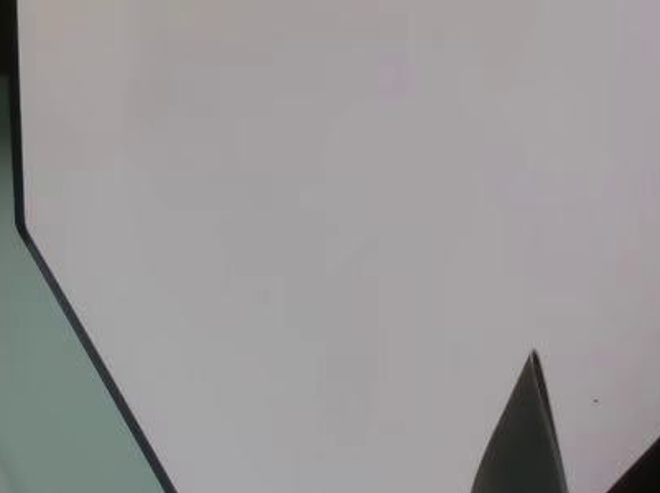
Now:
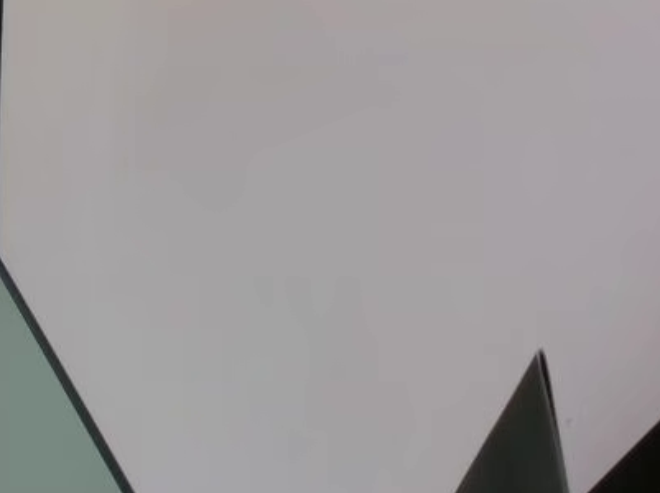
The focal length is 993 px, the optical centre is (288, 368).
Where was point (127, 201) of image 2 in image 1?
[140, 178]
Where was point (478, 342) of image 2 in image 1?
[490, 324]
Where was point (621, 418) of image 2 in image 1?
[643, 406]
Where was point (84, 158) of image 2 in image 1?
[98, 135]
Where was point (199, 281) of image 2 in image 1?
[213, 261]
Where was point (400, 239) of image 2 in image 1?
[407, 213]
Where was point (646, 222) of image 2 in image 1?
out of view
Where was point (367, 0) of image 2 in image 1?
out of view
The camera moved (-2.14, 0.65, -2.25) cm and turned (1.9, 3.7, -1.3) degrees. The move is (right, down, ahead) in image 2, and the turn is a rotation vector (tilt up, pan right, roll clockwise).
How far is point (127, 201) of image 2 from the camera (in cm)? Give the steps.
In image 1: (140, 178)
Lens distortion: small
Corrected for the turn = (140, 178) rotated by (-1.9, -3.7, 1.3) degrees = (79, 206)
Shift in x = 79 - 127 = -48 px
Pixels from centre = 79 - 288 = -209 px
Depth = (focal length × move right - pixels from centre × move ahead) / shift = (993 × (-2.14) - (-209) × (-2.25)) / (-48) = (-2125.02 - 470.25) / (-48) = -2595.27 / (-48) = 54.1 cm
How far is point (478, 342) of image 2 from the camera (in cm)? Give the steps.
In image 1: (490, 324)
Lens distortion: small
Corrected for the turn = (490, 324) rotated by (-1.9, -3.7, 1.3) degrees = (424, 361)
Shift in x = 424 - 478 = -54 px
Pixels from centre = 424 - 288 = 136 px
Depth = (focal length × move right - pixels from centre × move ahead) / shift = (993 × (-2.14) - 136 × (-2.25)) / (-54) = (-2125.02 - (-306)) / (-54) = -1819.02 / (-54) = 33.7 cm
